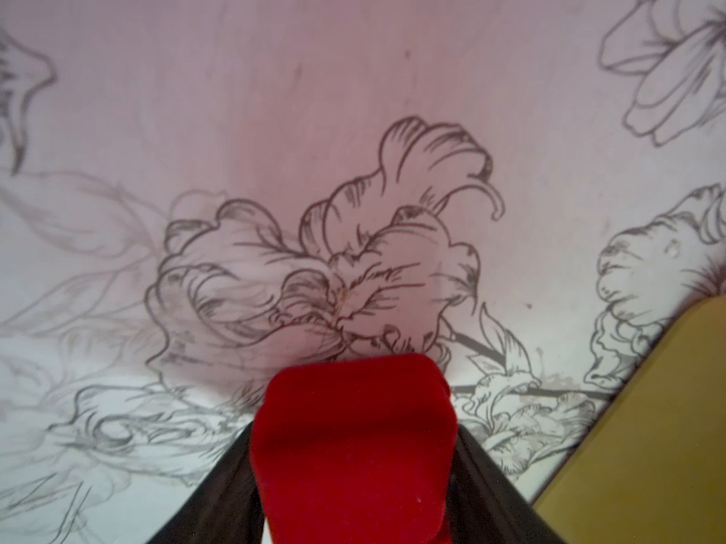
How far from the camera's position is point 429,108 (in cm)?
6.8

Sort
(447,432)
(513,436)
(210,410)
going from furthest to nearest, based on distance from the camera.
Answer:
(513,436) → (210,410) → (447,432)

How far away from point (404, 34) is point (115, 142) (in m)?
0.06

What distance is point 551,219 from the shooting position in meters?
0.09

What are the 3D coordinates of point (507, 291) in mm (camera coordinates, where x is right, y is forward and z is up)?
(44, 95, -6)

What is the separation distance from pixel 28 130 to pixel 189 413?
7.6 centimetres

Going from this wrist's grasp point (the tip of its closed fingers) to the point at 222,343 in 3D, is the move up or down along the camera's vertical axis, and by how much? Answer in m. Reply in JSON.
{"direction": "up", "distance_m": 0.030}

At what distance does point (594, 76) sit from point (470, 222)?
1.61 inches

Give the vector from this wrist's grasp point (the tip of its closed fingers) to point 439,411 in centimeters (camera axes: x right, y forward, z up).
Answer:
(1.9, -2.3, 1.8)

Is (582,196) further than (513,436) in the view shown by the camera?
No

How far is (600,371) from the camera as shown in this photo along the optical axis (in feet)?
0.39

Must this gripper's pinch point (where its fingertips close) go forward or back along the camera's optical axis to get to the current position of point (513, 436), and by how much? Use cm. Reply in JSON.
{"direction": "forward", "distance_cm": 3.2}

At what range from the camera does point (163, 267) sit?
73 mm

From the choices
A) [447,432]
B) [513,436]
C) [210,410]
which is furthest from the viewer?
[513,436]

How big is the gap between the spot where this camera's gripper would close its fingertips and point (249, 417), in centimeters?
3.6

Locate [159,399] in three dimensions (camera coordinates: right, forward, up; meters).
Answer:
(-0.060, 0.089, -0.035)

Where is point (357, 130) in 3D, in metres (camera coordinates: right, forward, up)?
(-0.001, 0.067, 0.029)

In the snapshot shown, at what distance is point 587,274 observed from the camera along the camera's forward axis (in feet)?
0.32

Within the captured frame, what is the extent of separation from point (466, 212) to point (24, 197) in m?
0.10

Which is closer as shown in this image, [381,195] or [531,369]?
[381,195]

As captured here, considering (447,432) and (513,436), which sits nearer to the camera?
(447,432)

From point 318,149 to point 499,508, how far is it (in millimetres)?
85

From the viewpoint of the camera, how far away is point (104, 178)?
63mm

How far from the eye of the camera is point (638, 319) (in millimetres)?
110

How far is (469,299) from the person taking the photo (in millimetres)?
93

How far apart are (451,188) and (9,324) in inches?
4.40

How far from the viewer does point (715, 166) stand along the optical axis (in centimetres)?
8.8
